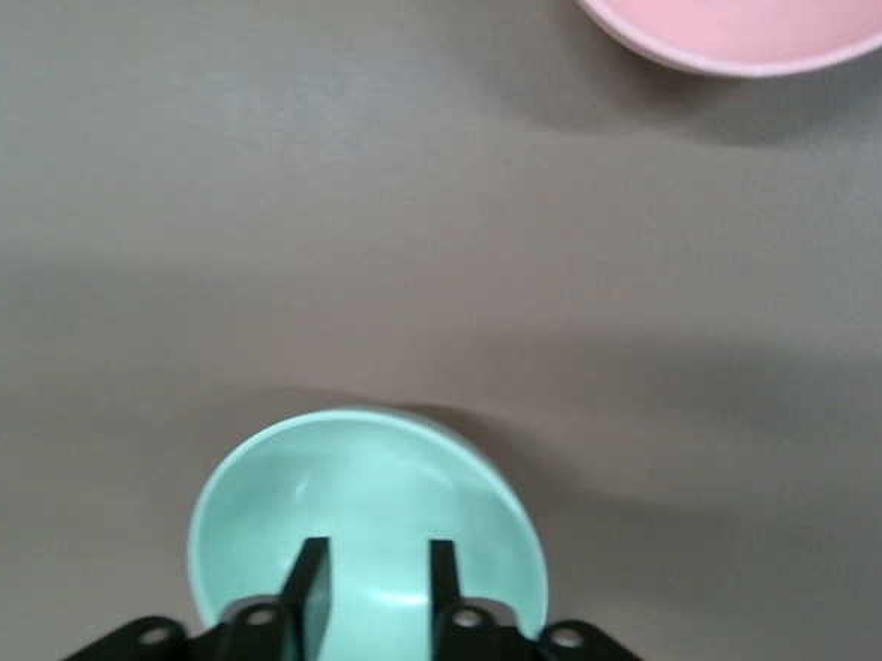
Give a pixel on the green bowl, and its distance along the optical axis in millimeters.
Answer: <370, 510>, 256 millimetres
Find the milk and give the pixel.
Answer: I don't see any milk in this image.
